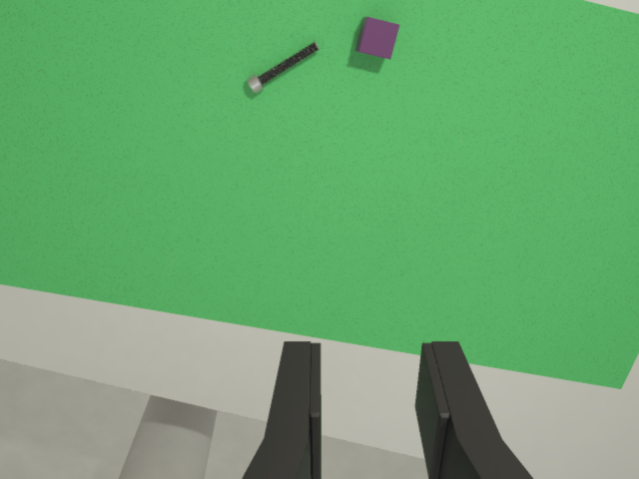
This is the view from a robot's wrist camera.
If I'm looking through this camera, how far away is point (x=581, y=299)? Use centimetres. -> Seen from the camera, point (x=581, y=299) lies at a depth of 46 cm.
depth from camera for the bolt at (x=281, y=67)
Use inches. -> Relative to the camera, the bolt at (x=281, y=67) sits at a depth of 15 in.
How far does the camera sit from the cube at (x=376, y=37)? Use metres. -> Measured from the camera, the cube at (x=376, y=37) is 0.36 m away.
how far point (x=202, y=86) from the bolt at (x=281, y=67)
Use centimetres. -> The distance of point (x=202, y=86) from the bolt at (x=281, y=67) is about 6 cm.
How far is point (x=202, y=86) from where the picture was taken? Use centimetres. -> From where the picture was taken, point (x=202, y=86) is about 38 cm away.
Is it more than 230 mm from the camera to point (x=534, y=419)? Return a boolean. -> true
